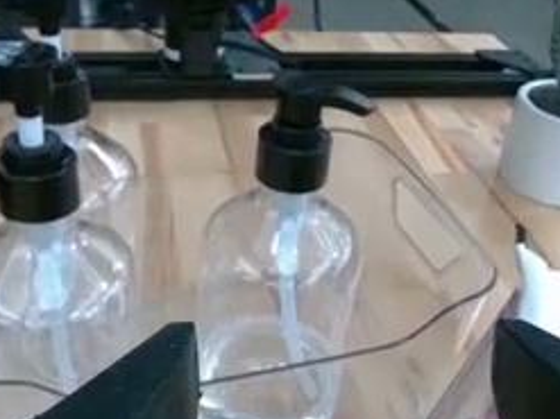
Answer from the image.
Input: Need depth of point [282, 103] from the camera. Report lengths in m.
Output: approx. 0.300 m
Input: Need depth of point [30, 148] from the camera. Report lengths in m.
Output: approx. 0.265 m
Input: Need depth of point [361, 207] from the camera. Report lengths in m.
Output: approx. 0.584 m
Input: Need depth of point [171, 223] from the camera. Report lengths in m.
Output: approx. 0.544 m
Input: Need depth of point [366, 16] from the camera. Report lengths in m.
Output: approx. 3.430 m
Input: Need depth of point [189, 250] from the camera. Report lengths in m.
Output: approx. 0.519 m
